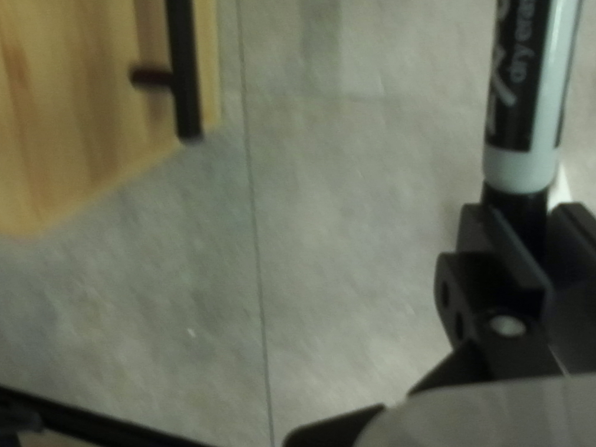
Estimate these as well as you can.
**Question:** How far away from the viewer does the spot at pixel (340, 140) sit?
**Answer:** Approximately 0.359 m.

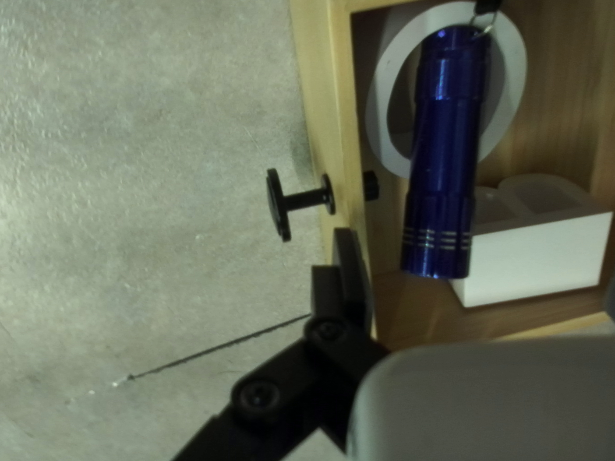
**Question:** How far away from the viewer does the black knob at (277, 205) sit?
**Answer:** Approximately 0.181 m.

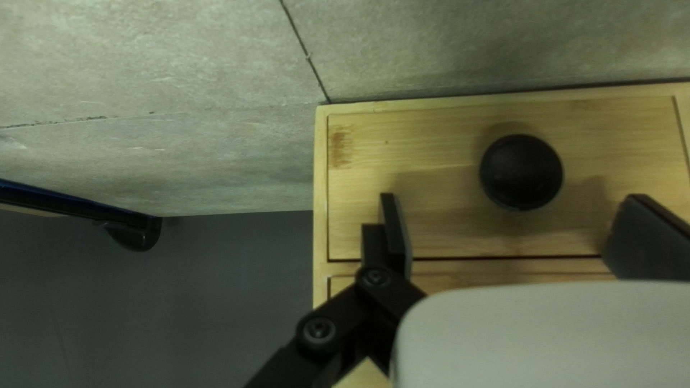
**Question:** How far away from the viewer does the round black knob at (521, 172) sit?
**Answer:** Approximately 0.157 m.

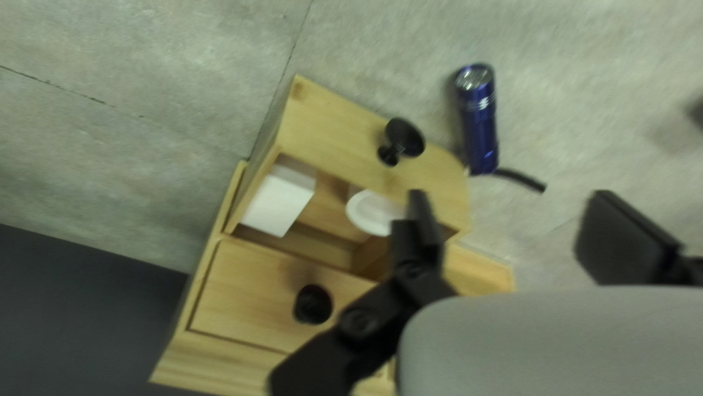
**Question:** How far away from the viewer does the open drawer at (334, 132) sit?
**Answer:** Approximately 0.261 m.

